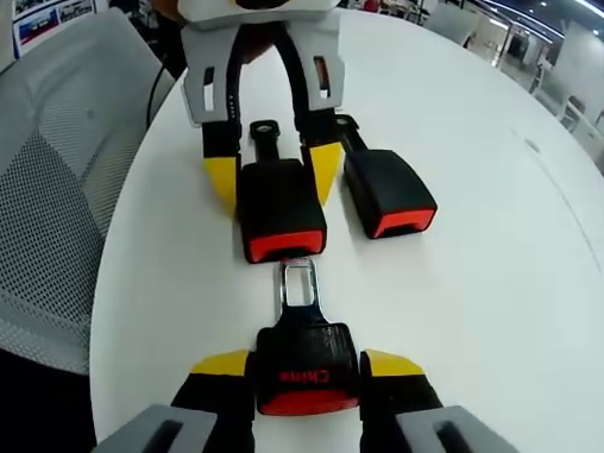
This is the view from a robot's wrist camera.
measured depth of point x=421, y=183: 16.6 centimeters.
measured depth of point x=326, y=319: 14.0 centimeters.
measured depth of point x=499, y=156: 26.5 centimeters.
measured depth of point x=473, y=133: 28.4 centimeters.
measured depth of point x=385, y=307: 14.6 centimeters.
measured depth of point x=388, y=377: 7.8 centimeters.
